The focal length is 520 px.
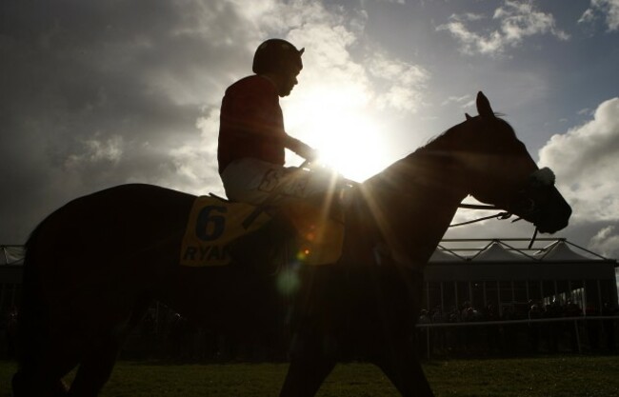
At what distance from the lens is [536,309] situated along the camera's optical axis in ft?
81.5

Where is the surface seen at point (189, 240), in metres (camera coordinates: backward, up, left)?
(-4.57, -0.37, 1.06)

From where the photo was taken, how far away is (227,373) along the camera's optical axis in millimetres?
14742

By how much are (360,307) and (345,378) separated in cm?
943

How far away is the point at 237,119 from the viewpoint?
436cm

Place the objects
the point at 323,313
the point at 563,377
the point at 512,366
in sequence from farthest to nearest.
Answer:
the point at 512,366, the point at 563,377, the point at 323,313

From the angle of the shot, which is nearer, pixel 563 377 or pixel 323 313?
pixel 323 313

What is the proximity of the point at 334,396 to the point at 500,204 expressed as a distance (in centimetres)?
625

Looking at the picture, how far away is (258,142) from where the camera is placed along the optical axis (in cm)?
443

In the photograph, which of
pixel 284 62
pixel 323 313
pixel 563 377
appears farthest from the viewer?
pixel 563 377

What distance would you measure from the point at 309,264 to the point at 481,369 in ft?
38.8

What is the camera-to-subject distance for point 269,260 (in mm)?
4227

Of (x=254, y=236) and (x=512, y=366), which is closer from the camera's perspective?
(x=254, y=236)

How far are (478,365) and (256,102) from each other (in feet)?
45.2

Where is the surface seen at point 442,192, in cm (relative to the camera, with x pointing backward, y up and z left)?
(-471, 5, -121)

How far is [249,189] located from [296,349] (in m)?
1.34

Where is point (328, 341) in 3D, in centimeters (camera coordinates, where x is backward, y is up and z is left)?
(-398, -110, -14)

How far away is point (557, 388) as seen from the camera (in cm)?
1038

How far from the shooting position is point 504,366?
1499 centimetres

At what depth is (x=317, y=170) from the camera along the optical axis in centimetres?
440

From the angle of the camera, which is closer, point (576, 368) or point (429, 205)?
point (429, 205)

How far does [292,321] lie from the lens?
4125 millimetres

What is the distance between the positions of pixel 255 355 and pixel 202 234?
1748 centimetres
